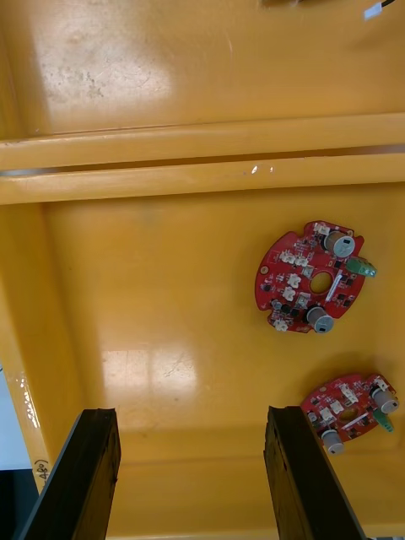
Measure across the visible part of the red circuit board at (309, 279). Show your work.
Real size ≈ 9.1 cm
Endpoints: (295, 331), (326, 222)
Size in pixels = √((326 - 295)² + (331 - 222)²) = 113 px
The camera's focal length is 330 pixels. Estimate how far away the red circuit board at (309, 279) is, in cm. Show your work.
Depth = focal length · real size / size in pixels = 330 · 9.1 / 113 = 26.6 cm
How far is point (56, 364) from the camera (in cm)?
26.5
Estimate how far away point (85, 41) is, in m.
0.211
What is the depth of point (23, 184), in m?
0.179
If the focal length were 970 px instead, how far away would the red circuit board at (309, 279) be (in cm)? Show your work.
Depth = focal length · real size / size in pixels = 970 · 9.1 / 113 = 78.1 cm
